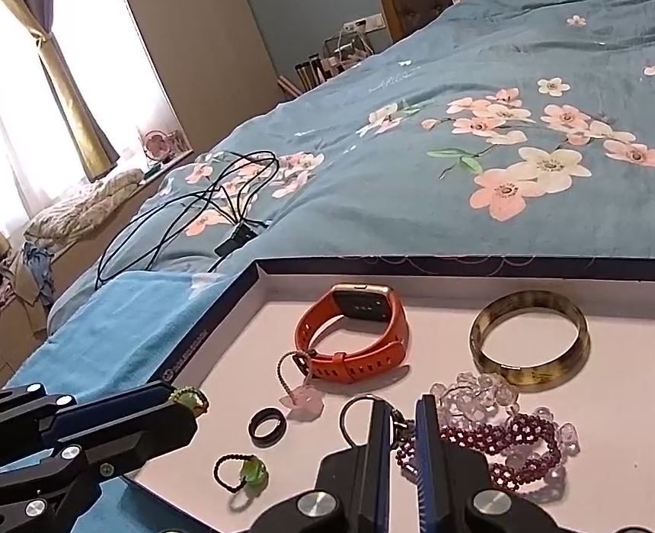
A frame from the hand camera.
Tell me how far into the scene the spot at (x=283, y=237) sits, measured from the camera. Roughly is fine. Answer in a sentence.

The spot at (x=283, y=237) has a depth from the camera of 59 cm.

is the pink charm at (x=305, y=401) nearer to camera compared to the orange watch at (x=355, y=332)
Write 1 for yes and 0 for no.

1

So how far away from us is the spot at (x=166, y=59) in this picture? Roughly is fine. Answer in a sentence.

In this image, the depth of the spot at (x=166, y=59) is roughly 229 cm.

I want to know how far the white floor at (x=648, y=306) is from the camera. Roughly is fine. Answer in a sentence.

By my estimate, the white floor at (x=648, y=306) is 20 cm from the camera.

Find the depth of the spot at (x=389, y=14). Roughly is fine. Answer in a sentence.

The estimated depth of the spot at (x=389, y=14) from the camera is 215 cm.

